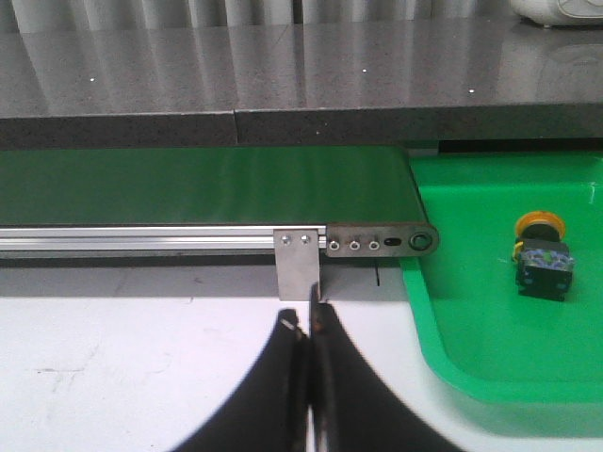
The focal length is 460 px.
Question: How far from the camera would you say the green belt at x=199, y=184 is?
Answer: 40.5cm

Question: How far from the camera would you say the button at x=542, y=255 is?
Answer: 35.9cm

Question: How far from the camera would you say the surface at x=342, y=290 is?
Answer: 38.2cm

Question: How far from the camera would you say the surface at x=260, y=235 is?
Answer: 34.7cm

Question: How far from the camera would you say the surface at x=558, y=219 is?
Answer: 39.6cm

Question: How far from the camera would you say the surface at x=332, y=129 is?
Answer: 51.0cm

